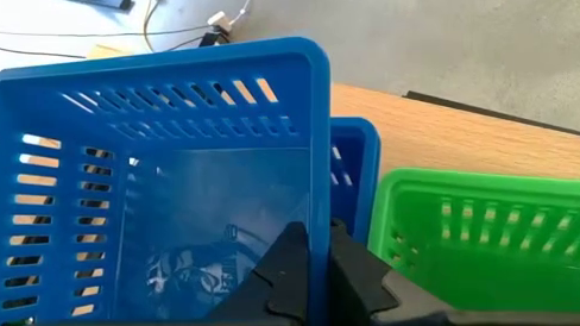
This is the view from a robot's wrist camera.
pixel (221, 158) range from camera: 7.1 in
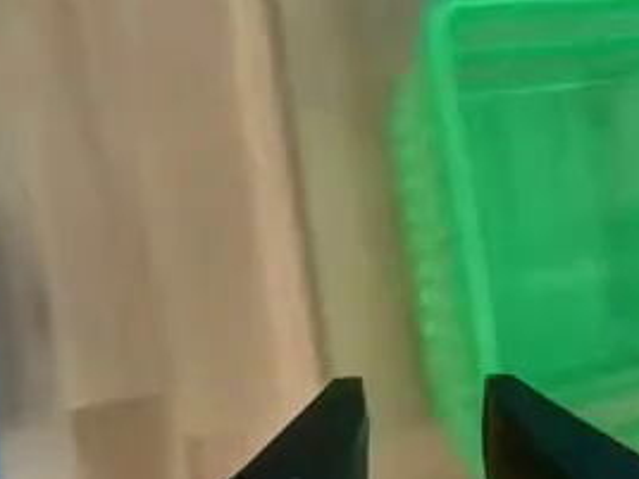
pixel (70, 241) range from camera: 12.7 in
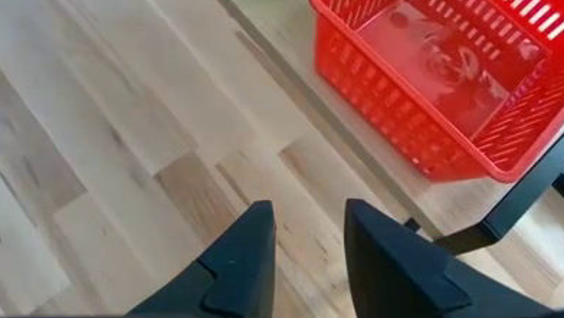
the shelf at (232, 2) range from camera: 10.0 in
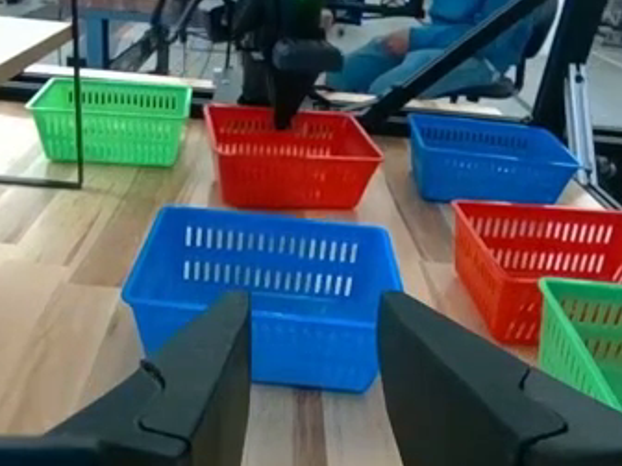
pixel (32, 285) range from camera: 15.7 in
